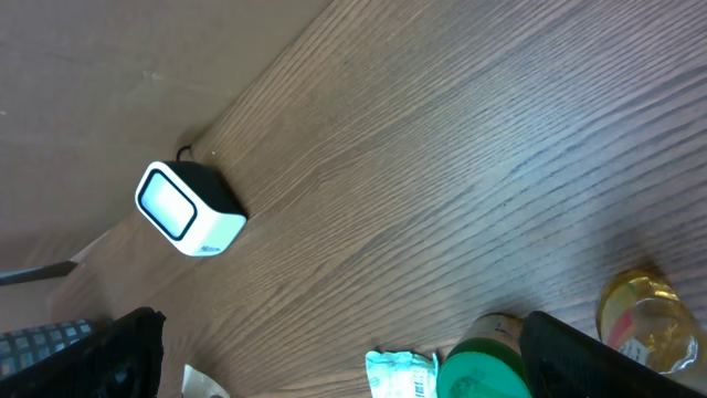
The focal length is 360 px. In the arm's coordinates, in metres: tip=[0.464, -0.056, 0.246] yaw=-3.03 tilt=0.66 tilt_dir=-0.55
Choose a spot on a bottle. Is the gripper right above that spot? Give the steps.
Bottle: at (646, 324)
Where the gripper would land: (505, 229)
Offset right in the image ~ 0.088 m
Offset up in the image ~ -0.040 m
Image right, in the arm's axes = (cos(yaw), sin(yaw)) = (cos(-3.03), sin(-3.03)) = (-0.994, -0.111)
Image up, in the arm's axes = (-sin(yaw), cos(yaw)) = (0.111, -0.994)
Move = offset right * image right + offset up * image up = 0.088 * (-0.994, -0.111) + (-0.040) * (0.111, -0.994) = (-0.092, 0.030) m
Goal = tip + move = (0.464, -0.056) + (-0.092, 0.030) = (0.372, -0.026) m
Distance to move = sqrt((-0.092)**2 + 0.030**2) = 0.097 m
Lined up (within 0.02 m)? 0.097 >= 0.02, so no
